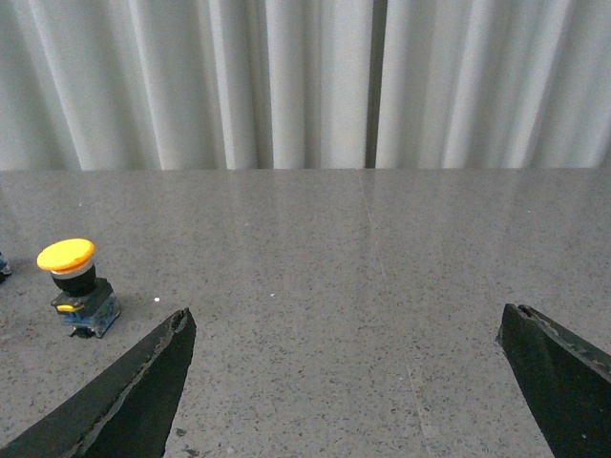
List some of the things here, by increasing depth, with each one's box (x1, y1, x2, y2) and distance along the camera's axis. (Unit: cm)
yellow capped black robot: [37, 239, 120, 338], 29.9 cm
white curtain: [0, 0, 611, 170], 63.3 cm

